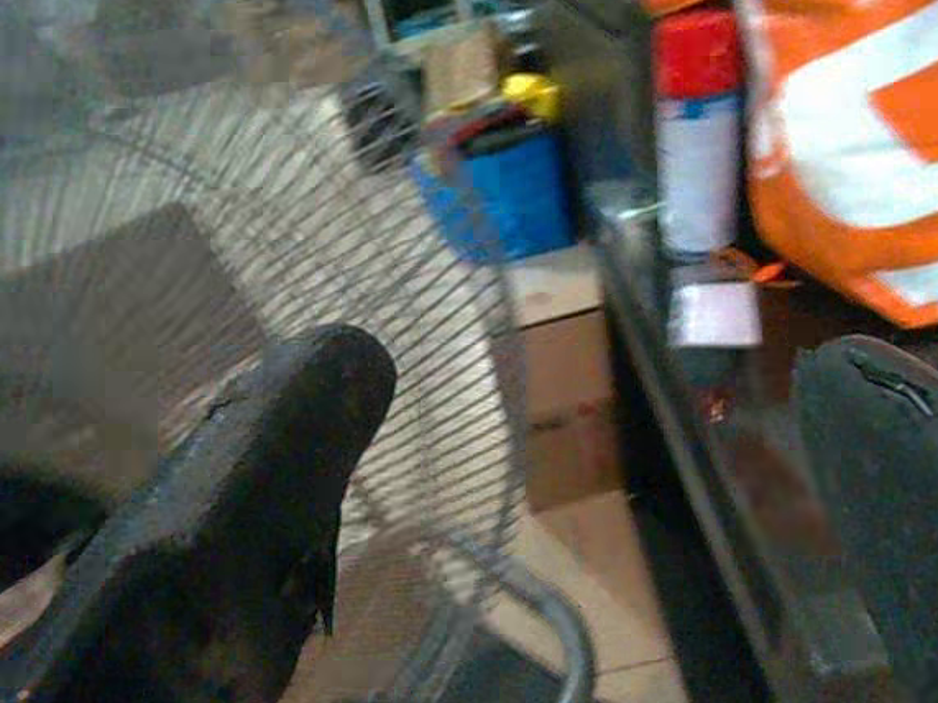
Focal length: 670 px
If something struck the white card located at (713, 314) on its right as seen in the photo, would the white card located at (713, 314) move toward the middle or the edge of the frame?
the middle
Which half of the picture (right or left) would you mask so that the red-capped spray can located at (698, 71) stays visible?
left
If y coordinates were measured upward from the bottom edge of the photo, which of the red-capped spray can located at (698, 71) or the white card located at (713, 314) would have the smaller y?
the white card
